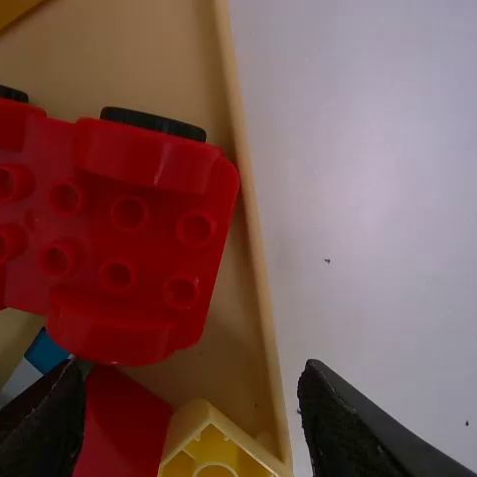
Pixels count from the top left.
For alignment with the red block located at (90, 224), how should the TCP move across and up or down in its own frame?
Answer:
Shift 2.4 centimeters to the left and 3.5 centimeters up.
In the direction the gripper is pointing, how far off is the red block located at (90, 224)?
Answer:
1.8 centimeters or so.
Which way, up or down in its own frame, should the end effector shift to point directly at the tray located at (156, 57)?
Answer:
In gripper coordinates, the vertical direction toward the tray located at (156, 57) is up.
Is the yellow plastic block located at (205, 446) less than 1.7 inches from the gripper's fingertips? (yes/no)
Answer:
yes
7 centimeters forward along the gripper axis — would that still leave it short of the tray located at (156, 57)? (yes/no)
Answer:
no
